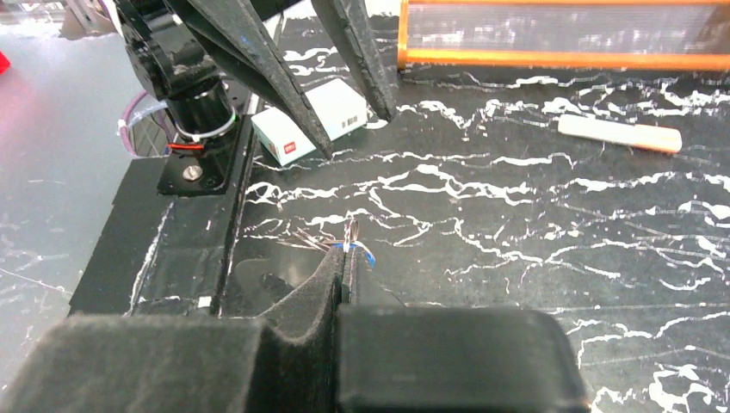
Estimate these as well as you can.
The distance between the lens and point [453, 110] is 0.44 m.
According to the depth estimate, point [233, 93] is 0.46 m from the camera.
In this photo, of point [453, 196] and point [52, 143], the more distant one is point [52, 143].
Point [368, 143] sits 0.41 m from the camera.
